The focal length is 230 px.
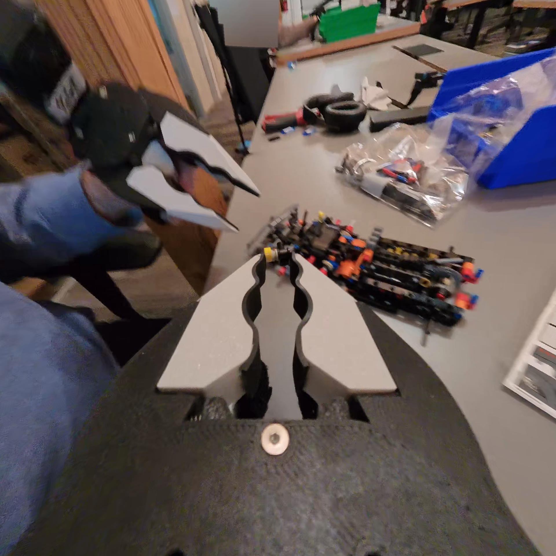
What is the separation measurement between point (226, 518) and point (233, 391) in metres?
0.031

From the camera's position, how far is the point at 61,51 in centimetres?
15.0

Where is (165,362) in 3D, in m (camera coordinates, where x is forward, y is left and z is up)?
(0.070, 0.034, -0.025)

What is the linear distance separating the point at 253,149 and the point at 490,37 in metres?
5.896

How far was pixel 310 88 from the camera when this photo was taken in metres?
0.890

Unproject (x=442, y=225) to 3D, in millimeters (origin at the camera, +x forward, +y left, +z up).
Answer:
(306, -216, 69)

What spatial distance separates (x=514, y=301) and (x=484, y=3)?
14.703ft

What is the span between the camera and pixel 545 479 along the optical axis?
14.9 centimetres

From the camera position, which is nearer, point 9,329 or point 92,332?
point 9,329

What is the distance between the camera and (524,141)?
0.278 metres

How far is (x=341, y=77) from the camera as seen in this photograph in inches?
36.00

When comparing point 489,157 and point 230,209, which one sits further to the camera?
point 230,209

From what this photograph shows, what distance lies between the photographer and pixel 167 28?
3.194 m

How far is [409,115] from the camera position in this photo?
1.657ft

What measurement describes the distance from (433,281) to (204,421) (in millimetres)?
249

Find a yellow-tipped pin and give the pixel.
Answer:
(275,252)

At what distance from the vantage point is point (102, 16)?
345 mm

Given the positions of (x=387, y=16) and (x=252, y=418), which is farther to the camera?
(x=387, y=16)
